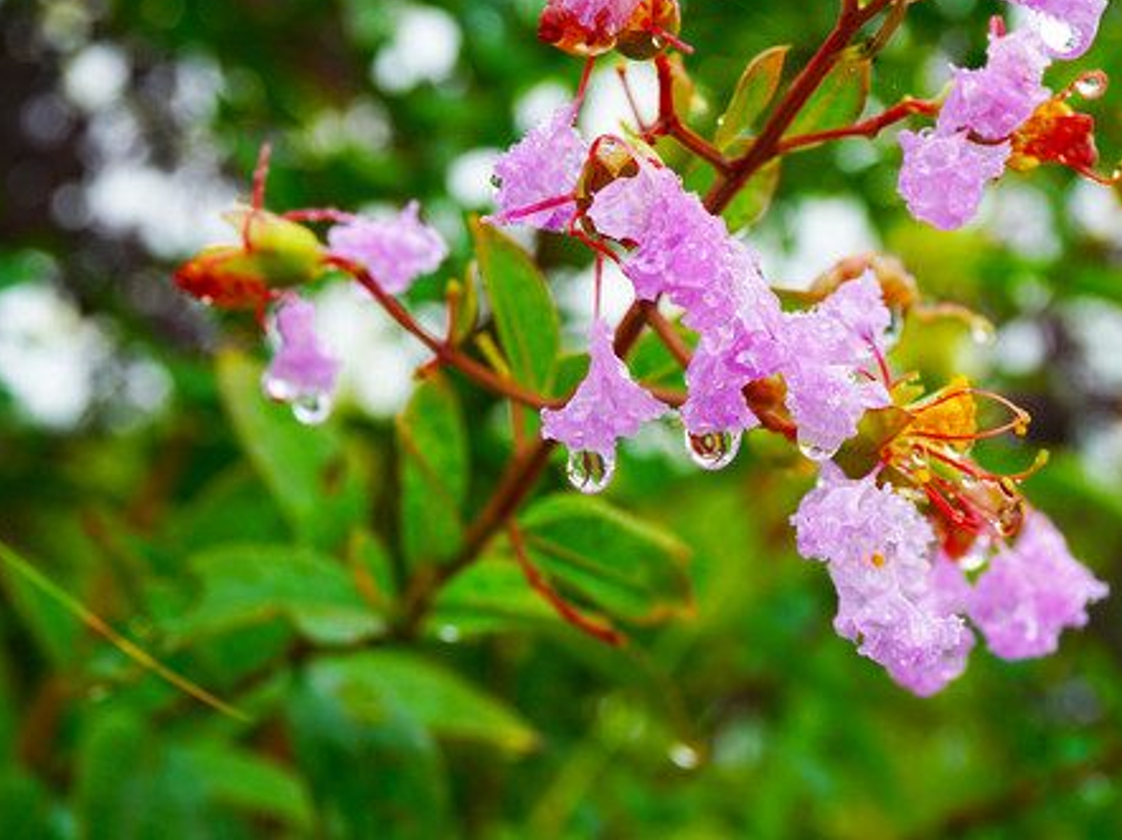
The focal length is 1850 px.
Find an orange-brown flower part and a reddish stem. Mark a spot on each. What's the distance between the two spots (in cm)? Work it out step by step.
Orange-brown flower part: at (252, 262), depth ≈ 15.3 cm
Reddish stem: at (552, 592), depth ≈ 17.0 cm
Offset across the image ≈ 3.8 cm
Depth offset = 17.0 - 15.3 = 1.7 cm
Straight-line distance = √(offset across the image² + depth offset²) = √(3.8² + 1.7²) = 4.2 cm
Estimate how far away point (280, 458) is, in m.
0.215
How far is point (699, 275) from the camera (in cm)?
13.4
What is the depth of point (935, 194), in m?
0.141
